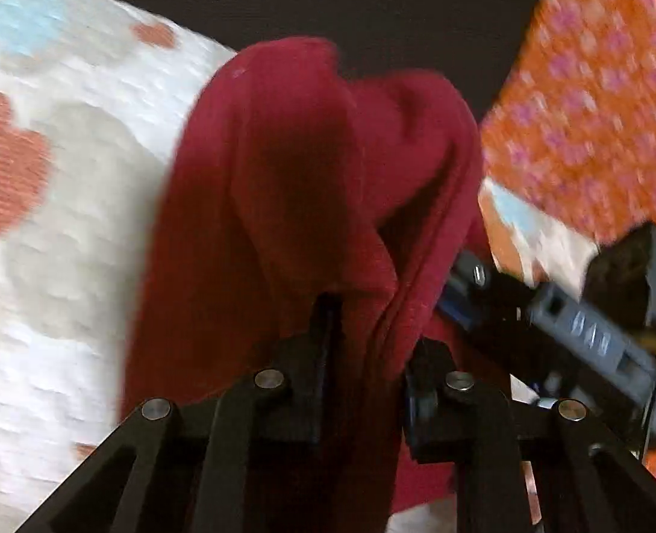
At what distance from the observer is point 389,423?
9.0 centimetres

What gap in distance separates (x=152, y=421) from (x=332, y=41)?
12.11 inches

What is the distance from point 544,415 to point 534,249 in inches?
17.15

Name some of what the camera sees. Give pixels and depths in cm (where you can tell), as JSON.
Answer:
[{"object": "orange floral cloth", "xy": [607, 118], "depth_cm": 31.6}, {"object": "dark red garment", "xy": [305, 190]}]

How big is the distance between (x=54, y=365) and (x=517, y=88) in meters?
0.43

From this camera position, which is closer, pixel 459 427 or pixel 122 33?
pixel 459 427

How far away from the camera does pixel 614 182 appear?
41.8 cm

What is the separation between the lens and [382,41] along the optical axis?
27.5cm

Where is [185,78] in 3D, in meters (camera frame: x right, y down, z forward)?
(-0.105, -0.130, 0.228)

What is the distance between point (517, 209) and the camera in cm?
44.6

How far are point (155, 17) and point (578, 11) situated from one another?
14.36 inches

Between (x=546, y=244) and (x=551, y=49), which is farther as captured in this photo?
(x=546, y=244)

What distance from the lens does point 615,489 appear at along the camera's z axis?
0.05 m

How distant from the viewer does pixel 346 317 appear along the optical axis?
101mm

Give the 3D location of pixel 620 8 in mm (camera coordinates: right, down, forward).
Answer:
(258, -224, 193)

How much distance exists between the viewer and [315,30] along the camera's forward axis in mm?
267

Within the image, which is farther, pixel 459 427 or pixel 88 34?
pixel 88 34

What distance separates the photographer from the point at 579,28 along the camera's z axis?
22.6cm
